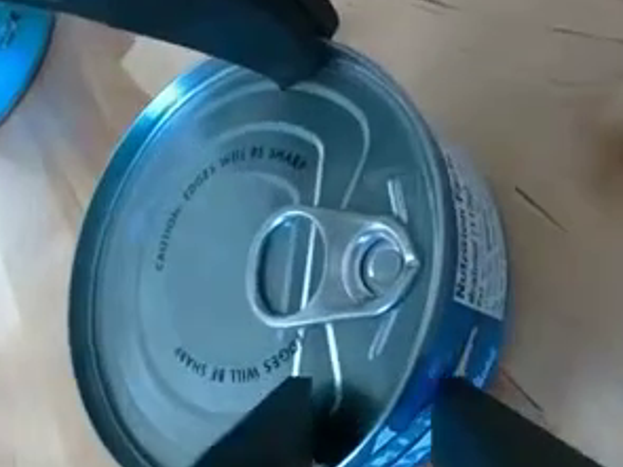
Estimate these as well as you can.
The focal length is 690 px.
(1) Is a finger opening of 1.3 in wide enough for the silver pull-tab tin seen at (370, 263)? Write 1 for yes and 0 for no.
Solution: 1
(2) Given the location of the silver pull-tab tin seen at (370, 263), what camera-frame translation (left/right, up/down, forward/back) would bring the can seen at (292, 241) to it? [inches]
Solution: 0.5 to the right, then 0.2 down, then 0.4 back
